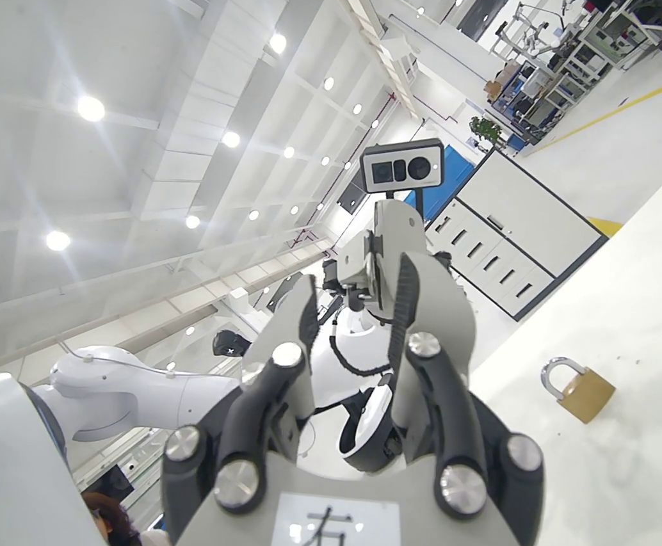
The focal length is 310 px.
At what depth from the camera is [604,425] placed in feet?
0.808

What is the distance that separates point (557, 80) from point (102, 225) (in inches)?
262.47

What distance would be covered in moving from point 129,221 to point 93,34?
2027 mm

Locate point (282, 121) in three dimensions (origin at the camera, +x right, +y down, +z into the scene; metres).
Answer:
(-0.730, -2.347, 4.720)

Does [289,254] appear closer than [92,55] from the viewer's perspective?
No

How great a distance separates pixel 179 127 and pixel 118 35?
984 millimetres

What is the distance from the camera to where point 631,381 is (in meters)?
0.249

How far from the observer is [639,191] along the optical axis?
5.590 ft

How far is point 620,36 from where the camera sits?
3.222 metres

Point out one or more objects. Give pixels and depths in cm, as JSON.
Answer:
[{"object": "brass padlock", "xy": [584, 395], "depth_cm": 26.4}, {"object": "shackle", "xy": [545, 376], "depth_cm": 28.0}]

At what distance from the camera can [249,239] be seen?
231.65 inches

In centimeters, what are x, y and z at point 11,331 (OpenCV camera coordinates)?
(-379.4, 69.5, 340.5)

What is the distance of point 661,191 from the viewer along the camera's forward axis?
373 millimetres

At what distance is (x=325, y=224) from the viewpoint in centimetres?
626.2

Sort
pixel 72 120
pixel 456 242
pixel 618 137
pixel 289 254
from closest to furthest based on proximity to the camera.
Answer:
1. pixel 456 242
2. pixel 618 137
3. pixel 72 120
4. pixel 289 254

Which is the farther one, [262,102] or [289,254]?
[289,254]

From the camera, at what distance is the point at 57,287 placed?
364.4 centimetres

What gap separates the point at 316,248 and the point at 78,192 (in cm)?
400.0
